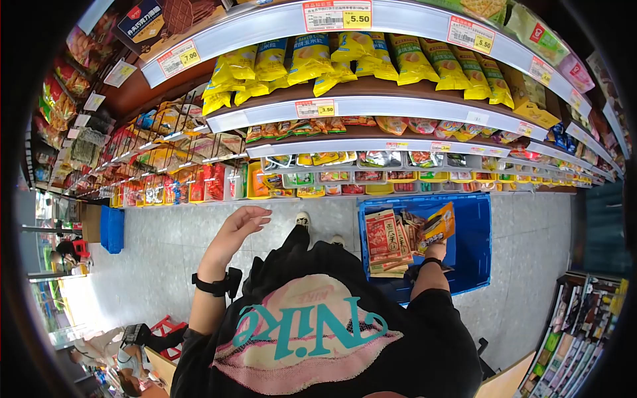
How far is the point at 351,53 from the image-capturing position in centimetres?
26.1

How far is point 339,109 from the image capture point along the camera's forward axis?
34.5 centimetres

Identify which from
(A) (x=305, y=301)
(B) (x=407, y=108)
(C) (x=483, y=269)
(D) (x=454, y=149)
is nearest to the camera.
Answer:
(A) (x=305, y=301)

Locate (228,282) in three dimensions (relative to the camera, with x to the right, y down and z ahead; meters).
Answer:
(-0.215, 0.166, 0.384)

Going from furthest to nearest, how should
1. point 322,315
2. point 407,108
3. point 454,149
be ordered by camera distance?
point 454,149 → point 407,108 → point 322,315

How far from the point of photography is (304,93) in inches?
12.72

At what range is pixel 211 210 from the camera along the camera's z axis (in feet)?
4.911

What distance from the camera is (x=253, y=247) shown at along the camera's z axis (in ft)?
4.750

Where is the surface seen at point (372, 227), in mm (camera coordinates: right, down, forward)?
(186, 91, 820)

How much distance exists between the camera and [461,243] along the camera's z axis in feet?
2.830

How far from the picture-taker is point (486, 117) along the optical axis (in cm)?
31.5

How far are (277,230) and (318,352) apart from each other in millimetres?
1295

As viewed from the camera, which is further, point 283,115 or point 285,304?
point 283,115

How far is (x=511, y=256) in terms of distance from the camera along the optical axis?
122.4 cm

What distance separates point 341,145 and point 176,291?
2101 millimetres

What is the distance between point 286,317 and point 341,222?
117.7cm

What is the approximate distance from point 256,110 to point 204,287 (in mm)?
359

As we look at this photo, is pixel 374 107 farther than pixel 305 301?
Yes

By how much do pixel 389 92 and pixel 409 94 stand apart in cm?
4.0

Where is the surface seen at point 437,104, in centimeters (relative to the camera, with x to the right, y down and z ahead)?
(21.6, -20.0, 32.2)

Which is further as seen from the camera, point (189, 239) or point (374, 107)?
point (189, 239)

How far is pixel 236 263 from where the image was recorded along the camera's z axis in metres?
1.420

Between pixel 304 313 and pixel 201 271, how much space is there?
8.81 inches
